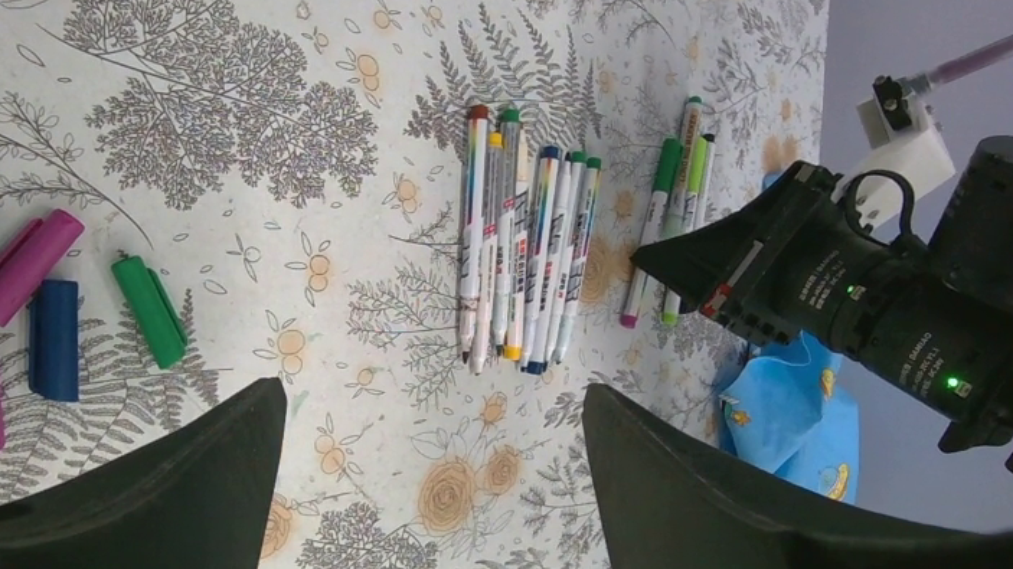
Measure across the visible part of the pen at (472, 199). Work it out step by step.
Actual size: about 13.3 cm
Endpoints: (464, 360), (478, 106)
Apparent size = sqrt((478 - 464)^2 + (360 - 106)^2) = 254 px
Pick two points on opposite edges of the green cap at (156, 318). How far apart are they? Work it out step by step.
Actual size: about 4.1 cm
Endpoints: (128, 258), (177, 361)
Apparent size = sqrt((177 - 128)^2 + (361 - 258)^2) = 114 px
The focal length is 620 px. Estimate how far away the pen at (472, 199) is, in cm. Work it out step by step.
Distance from the camera = focal length * actual size / apparent size = 620 * 13.3 / 254 = 32.5 cm
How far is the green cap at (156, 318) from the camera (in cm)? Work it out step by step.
Distance from the camera = focal length * actual size / apparent size = 620 * 4.1 / 114 = 22.3 cm
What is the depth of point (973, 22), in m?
0.580
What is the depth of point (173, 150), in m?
0.235
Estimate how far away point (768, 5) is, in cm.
53.7
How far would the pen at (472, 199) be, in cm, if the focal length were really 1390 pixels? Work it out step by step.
Distance from the camera = focal length * actual size / apparent size = 1390 * 13.3 / 254 = 72.8 cm
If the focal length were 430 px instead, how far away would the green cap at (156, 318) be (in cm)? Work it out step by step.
Distance from the camera = focal length * actual size / apparent size = 430 * 4.1 / 114 = 15.5 cm
